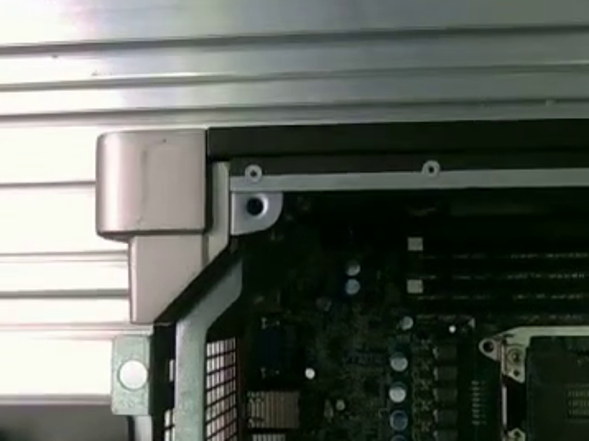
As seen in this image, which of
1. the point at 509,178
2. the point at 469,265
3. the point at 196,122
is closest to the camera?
the point at 509,178

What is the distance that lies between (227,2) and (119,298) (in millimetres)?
174

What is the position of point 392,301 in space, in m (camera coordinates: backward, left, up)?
(-0.315, -0.048, -0.040)

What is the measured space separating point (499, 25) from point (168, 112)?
0.611 feet

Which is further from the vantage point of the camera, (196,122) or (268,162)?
(196,122)

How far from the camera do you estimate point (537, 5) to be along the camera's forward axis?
0.346m

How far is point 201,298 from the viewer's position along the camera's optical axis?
0.198 metres

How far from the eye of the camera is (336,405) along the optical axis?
1.034ft

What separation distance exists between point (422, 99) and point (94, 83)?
0.182 meters

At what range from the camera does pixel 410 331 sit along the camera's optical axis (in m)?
0.313

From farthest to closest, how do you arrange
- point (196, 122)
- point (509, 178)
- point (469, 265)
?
point (196, 122) → point (469, 265) → point (509, 178)

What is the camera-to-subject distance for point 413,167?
0.177m

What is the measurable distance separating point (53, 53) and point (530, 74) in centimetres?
26.5

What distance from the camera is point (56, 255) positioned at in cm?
37.3

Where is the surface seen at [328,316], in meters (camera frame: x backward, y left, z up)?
(-0.322, -0.017, -0.048)

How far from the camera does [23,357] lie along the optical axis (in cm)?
37.0

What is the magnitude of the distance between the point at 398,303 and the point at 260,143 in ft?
0.514

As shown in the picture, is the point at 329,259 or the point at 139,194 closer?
the point at 139,194

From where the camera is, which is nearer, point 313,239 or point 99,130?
point 313,239

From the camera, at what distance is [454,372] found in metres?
0.303

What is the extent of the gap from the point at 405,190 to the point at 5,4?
0.311m

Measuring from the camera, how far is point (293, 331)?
1.064ft

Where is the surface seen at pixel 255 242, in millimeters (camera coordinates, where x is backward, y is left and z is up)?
(-193, 11, -7)
